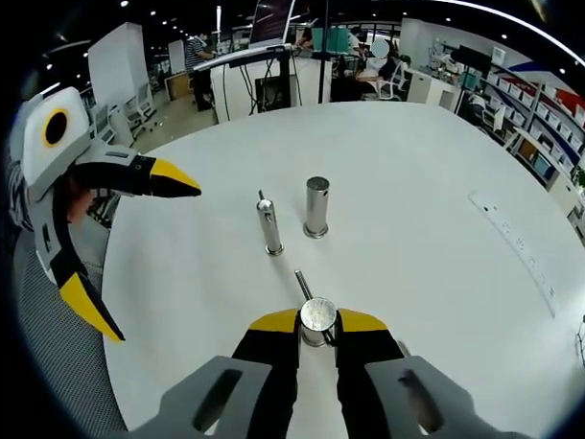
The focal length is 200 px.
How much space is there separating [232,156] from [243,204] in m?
0.125

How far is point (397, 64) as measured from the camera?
1.652m

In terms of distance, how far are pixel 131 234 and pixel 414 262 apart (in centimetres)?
36.3

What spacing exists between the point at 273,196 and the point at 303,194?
0.038 m

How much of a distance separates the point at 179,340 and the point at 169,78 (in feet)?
16.773

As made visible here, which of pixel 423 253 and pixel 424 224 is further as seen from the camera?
pixel 424 224

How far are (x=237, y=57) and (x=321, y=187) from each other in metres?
0.462

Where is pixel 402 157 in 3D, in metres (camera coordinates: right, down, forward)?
(0.196, -0.113, 0.317)

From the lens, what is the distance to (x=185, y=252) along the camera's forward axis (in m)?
0.204

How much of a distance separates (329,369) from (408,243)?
6.08 inches

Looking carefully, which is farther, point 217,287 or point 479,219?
point 479,219

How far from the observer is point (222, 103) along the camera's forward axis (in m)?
1.621

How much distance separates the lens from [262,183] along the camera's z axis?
274 millimetres

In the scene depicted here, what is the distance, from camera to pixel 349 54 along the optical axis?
1.201 meters

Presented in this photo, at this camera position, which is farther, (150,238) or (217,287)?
(150,238)

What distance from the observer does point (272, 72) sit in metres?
1.481

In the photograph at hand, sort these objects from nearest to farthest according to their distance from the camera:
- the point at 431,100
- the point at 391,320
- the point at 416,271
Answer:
1. the point at 391,320
2. the point at 416,271
3. the point at 431,100

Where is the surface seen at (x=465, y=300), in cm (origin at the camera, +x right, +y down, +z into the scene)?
(18.3, 8.7, 14.5)

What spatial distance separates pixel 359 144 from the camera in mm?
344

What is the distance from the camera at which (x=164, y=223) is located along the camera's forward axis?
0.769 feet

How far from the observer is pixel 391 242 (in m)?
0.203

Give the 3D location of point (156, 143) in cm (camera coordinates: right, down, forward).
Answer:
(-185.3, -102.2, 216.5)

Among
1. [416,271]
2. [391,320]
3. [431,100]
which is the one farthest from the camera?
[431,100]
